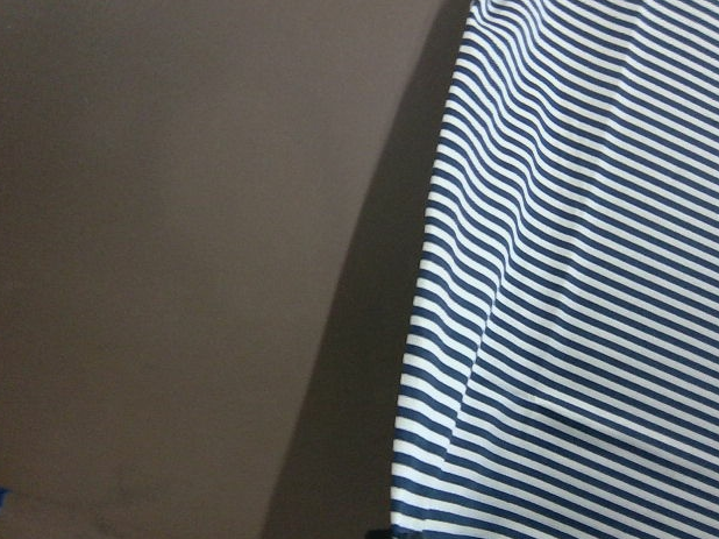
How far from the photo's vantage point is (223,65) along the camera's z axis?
0.230 meters

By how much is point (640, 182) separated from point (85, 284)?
0.778 feet

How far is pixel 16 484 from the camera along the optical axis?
0.204m

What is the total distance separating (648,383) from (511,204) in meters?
0.093

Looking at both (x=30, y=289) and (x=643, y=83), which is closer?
(x=30, y=289)

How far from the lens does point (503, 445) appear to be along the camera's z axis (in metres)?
0.211

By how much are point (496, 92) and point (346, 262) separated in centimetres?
9.4

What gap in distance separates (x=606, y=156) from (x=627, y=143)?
0.039 feet

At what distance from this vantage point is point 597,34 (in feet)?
0.799

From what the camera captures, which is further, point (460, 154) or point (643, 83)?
point (643, 83)

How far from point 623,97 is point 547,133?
39mm

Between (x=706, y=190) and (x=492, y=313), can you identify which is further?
(x=706, y=190)

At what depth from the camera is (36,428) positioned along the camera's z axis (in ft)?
0.678

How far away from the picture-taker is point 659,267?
0.761ft

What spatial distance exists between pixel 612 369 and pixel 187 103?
20.8 centimetres

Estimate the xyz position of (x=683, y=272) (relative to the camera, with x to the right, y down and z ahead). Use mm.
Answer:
(139, 2, 233)

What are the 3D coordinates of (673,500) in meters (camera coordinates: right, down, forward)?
(0.124, 0.091, 0.212)

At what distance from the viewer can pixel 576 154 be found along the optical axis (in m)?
0.236

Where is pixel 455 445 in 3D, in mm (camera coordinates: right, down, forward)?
(36, 66, 203)

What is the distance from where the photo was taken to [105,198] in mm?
220

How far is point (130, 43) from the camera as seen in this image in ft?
0.748
